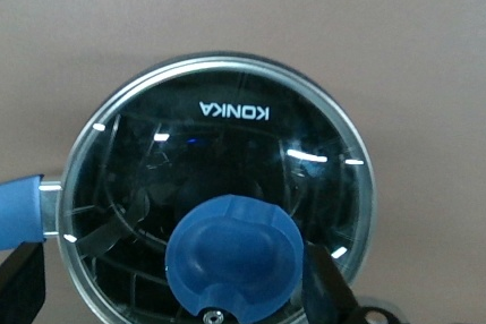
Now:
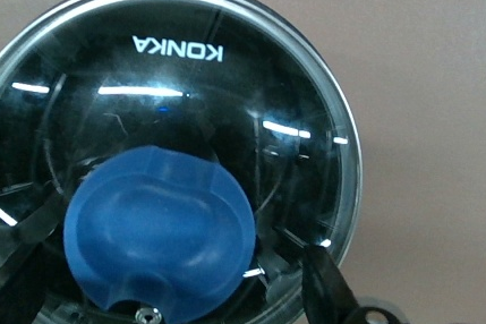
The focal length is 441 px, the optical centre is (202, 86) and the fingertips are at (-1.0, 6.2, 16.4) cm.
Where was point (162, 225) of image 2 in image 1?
[237, 252]
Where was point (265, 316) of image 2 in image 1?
[295, 317]
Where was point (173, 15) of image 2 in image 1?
[229, 82]
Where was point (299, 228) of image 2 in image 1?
[316, 236]
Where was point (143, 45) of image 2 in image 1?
[208, 110]
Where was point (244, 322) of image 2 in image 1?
[276, 322]
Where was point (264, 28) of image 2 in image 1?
[299, 91]
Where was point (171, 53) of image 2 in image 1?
[230, 115]
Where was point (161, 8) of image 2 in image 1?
[219, 77]
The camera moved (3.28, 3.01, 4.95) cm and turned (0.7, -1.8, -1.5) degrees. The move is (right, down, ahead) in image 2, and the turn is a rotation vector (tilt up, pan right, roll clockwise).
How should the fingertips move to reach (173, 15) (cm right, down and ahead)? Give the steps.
Same point in image 1: (229, 82)
Lens distortion: small
Corrected for the turn = (229, 82) rotated by (-0.7, 1.8, 1.5) degrees = (243, 88)
Shift in y = 88 - 15 = 73 px
Pixels from centre = 88 - 86 = 2 px
Depth = (focal length × move down - pixels from centre × move ahead) / shift = (441 × 3.01 - 2 × 4.95) / 73 = (1327.41 - 9.9) / 73 = 1317.51 / 73 = 18.0 cm
Right of the camera = (x - centre x) × depth / focal length = (173 - 202) × 18.0 / 441 = -1.2 cm
Down from the camera = (y - centre y) × depth / focal length = (15 - 86) × 18.0 / 441 = -2.9 cm
From the fingertips = (right, down, depth) - fingertips = (-1.2, -2.9, 18.0) - (-1.0, 6.2, 16.4) = (-0.2, -9.1, 1.6) cm
Is that point where the fingertips would close? no
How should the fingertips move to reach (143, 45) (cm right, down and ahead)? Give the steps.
Same point in image 1: (208, 110)
Lens distortion: small
Corrected for the turn = (208, 110) rotated by (-0.7, 1.8, 1.5) degrees = (221, 116)
Shift in x = 221 - 143 = 78 px
Pixels from centre = 221 - 202 = 19 px
Depth = (focal length × move right - pixels from centre × move ahead) / shift = (441 × 3.28 - 19 × 4.95) / 78 = (1446.48 - 94.05) / 78 = 1352.43 / 78 = 17.3 cm
Right of the camera = (x - centre x) × depth / focal length = (143 - 202) × 17.3 / 441 = -2.3 cm
Down from the camera = (y - centre y) × depth / focal length = (45 - 86) × 17.3 / 441 = -1.6 cm
From the fingertips = (right, down, depth) - fingertips = (-2.3, -1.6, 17.3) - (-1.0, 6.2, 16.4) = (-1.3, -7.8, 0.9) cm
Is that point where the fingertips would close? no
